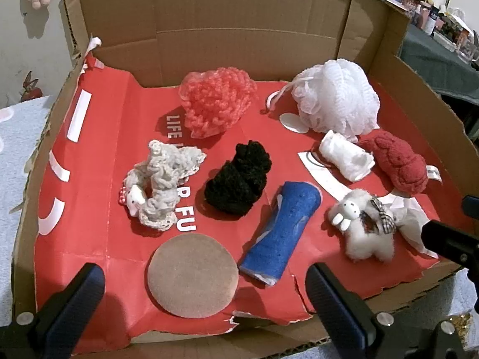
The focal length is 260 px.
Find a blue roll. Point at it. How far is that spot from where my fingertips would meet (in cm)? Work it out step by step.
Where the fingertips would meet: pixel (203, 259), depth ≈ 13.1 cm
Blue roll: pixel (283, 233), depth ≈ 15.2 cm
Forward = object depth − fingertip depth = 15.2 − 13.1 = 2.1 cm
Right of the fingertips ≈ 4.9 cm
Down from the fingertips ≈ -0.9 cm
Distance = √(forward² + right² + down²) = √(2.1² + 4.9² + (-0.9)²) = 5.4 cm
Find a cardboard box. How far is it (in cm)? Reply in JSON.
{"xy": [232, 7], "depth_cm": 20.1}
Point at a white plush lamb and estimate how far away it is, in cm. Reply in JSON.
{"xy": [365, 224], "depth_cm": 16.3}
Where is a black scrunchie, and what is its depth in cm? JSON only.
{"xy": [239, 176], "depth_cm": 16.1}
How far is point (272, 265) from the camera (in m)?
0.143
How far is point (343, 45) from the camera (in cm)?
23.7
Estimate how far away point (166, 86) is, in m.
0.268
